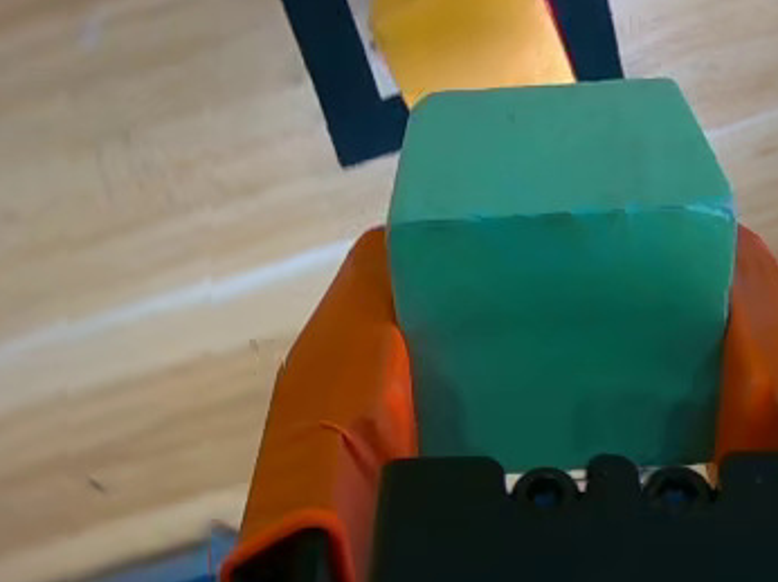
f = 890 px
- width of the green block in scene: 1.6 inches.
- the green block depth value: 4.2 inches.
